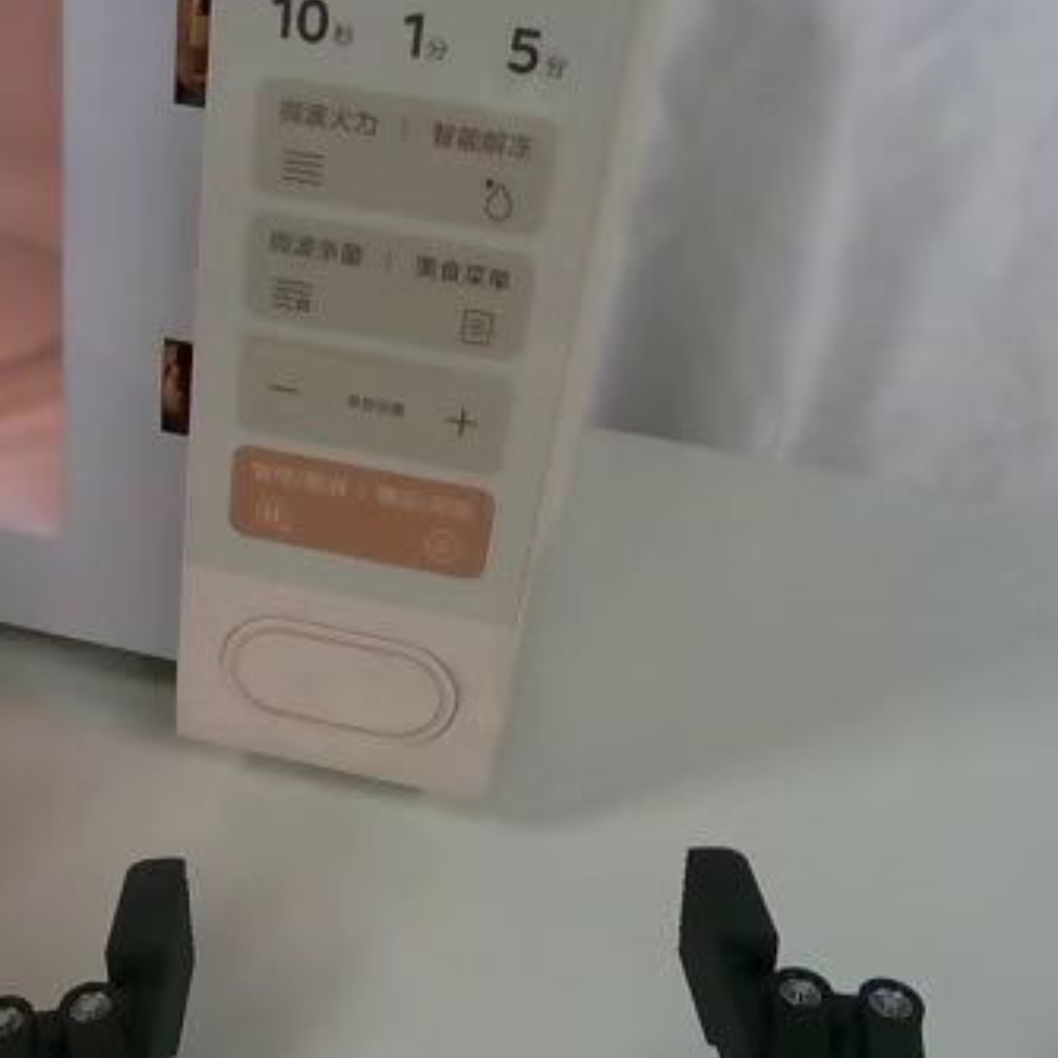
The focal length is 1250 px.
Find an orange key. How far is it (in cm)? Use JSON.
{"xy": [367, 513], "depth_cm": 27.7}
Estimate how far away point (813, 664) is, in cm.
40.4
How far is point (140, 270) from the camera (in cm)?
26.4
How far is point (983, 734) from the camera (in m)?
0.382
